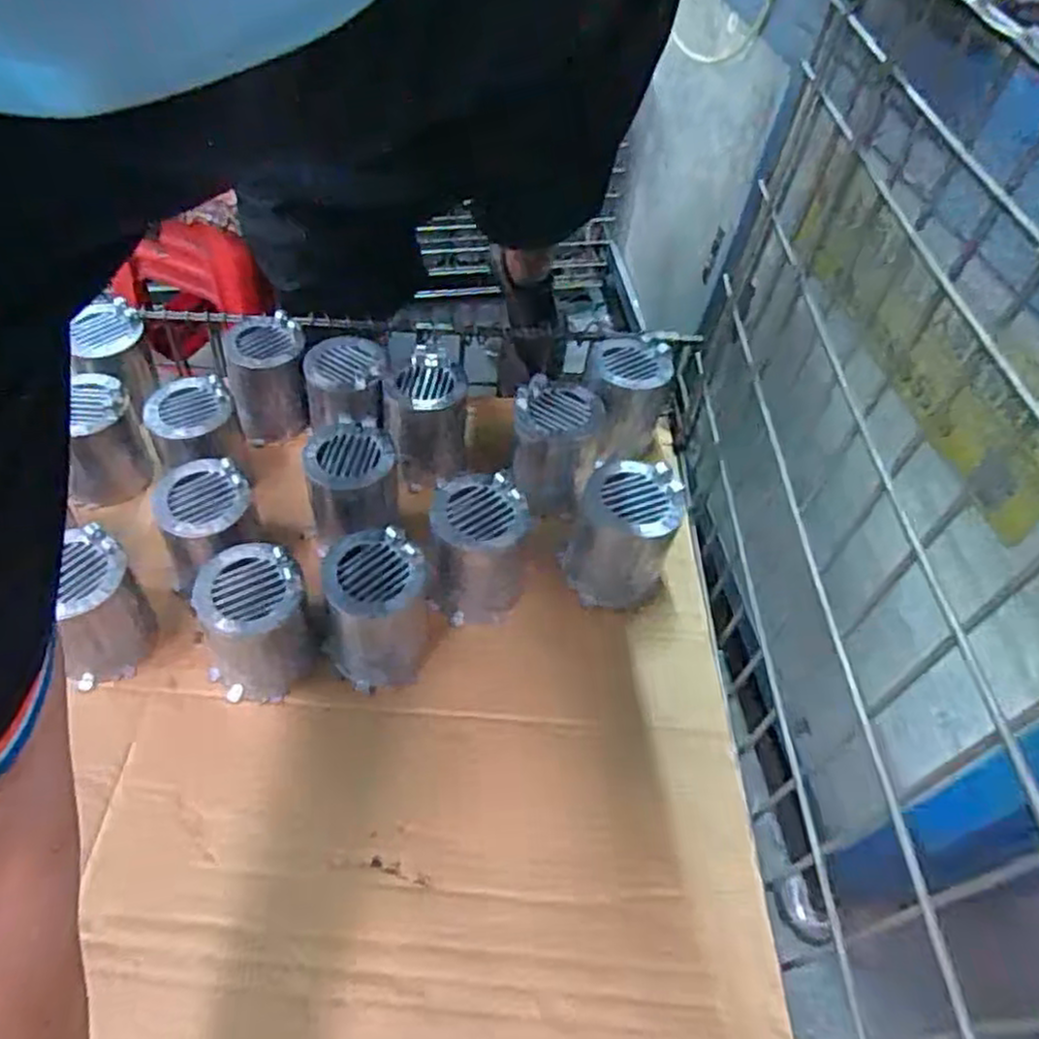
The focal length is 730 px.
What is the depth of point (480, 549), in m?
0.631
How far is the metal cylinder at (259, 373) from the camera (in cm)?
82.8
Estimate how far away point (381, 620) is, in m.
0.587
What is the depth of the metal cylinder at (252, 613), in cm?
62.2
